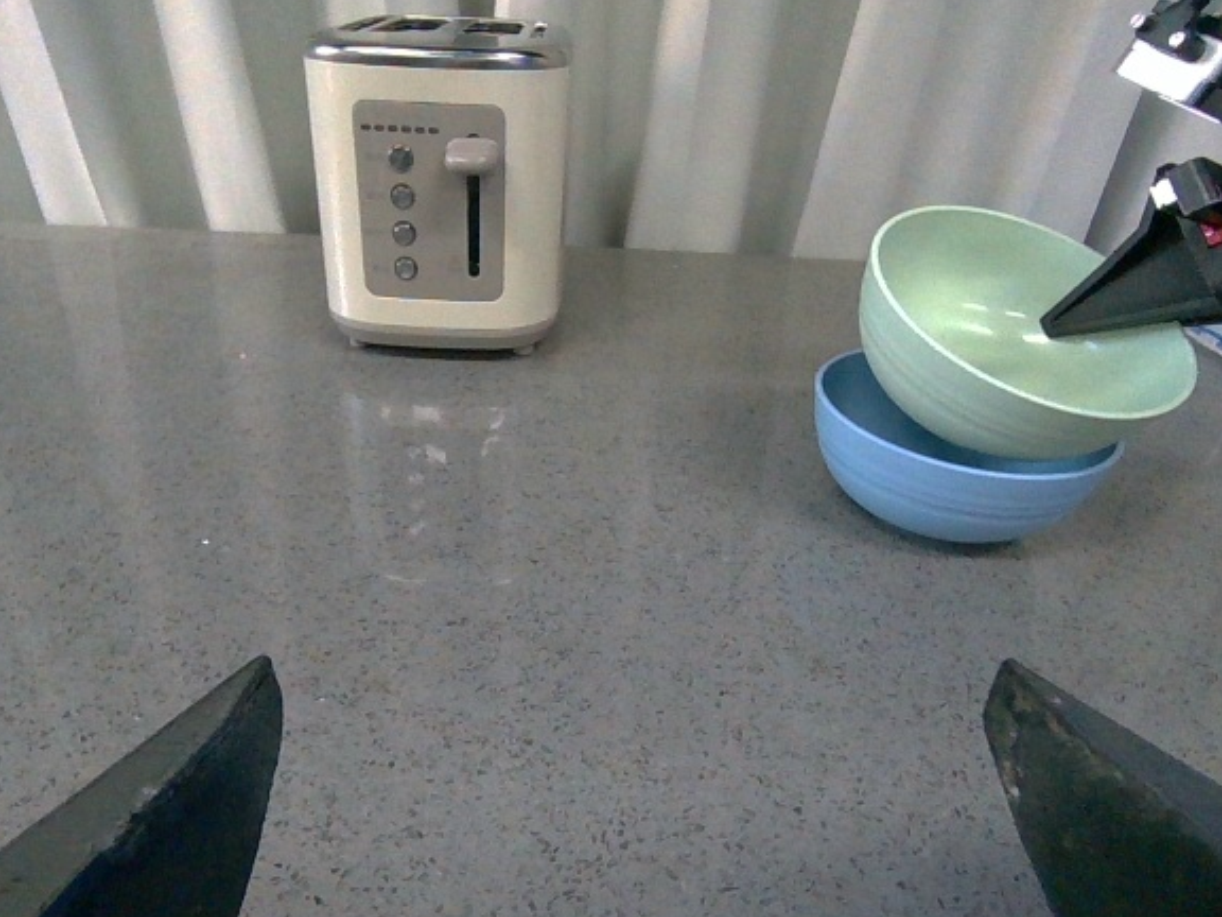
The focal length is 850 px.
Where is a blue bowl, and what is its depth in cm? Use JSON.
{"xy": [940, 489], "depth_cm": 35.0}
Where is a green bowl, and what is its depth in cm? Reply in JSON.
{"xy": [959, 281], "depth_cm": 42.7}
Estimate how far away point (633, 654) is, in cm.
32.5
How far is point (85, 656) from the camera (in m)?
0.313
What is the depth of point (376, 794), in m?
0.266
